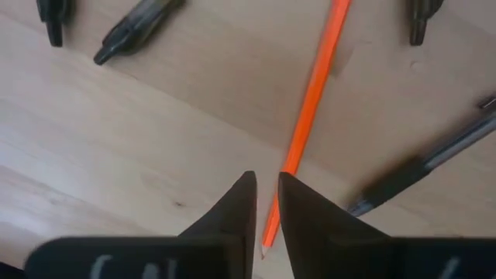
<question>If I want the fingers aimed exactly at the orange pencil @ column 306, row 116, how do I shift them without going forward?</question>
<answer>2.3 cm right and 1.8 cm up to line up with the orange pencil @ column 306, row 116.</answer>
<question>How much reach is still needed along the approach axis to get level with the orange pencil @ column 306, row 116?</question>
<answer>Roughly 3.9 cm ahead of the tips.</answer>
